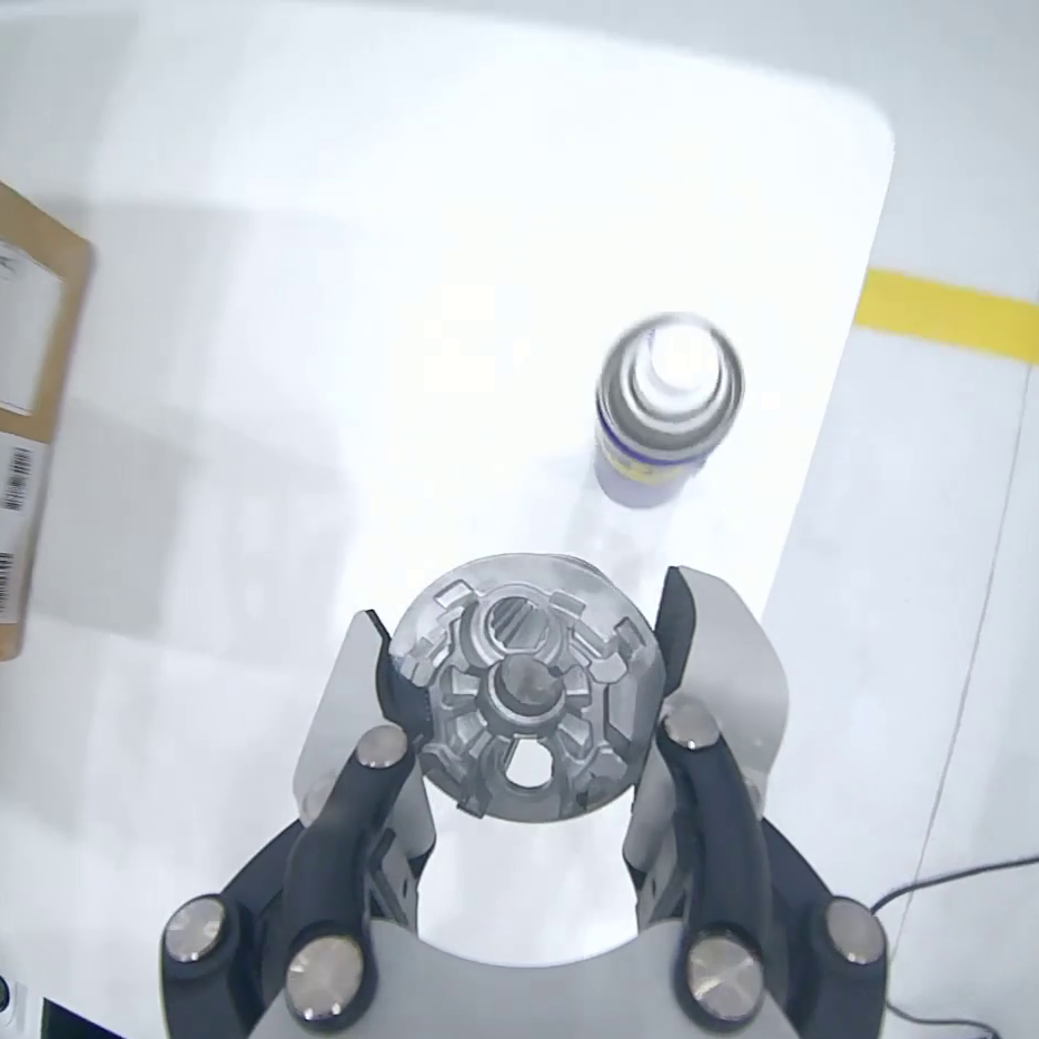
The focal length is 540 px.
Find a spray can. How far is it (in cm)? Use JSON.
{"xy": [670, 413], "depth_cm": 15.1}
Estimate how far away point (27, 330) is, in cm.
24.7
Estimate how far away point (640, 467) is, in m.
0.178
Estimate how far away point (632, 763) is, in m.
0.102
